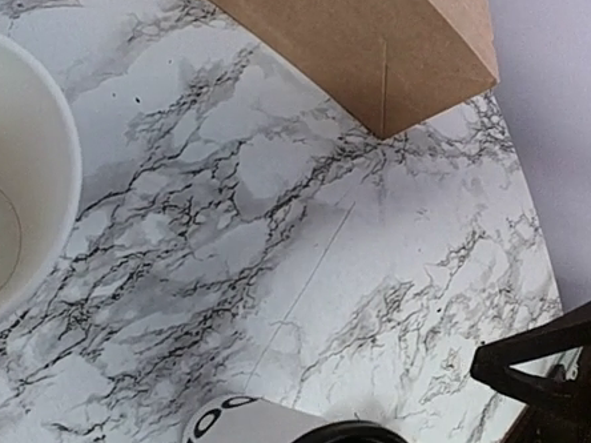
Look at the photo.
Point column 77, row 350 is at a depth of 8 inches.
Point column 510, row 256 sits 19 inches from the camera.
The 3D distance between point column 252, row 222 and point column 553, row 252 comes to 21 inches.
Of point column 252, row 222 and point column 553, row 252, the one farther from the camera is point column 553, row 252.
The additional distance from the camera to point column 415, row 309, beyond point column 197, row 323, is 4 inches.
Looking through the camera, point column 185, row 319 is about 10 inches away.
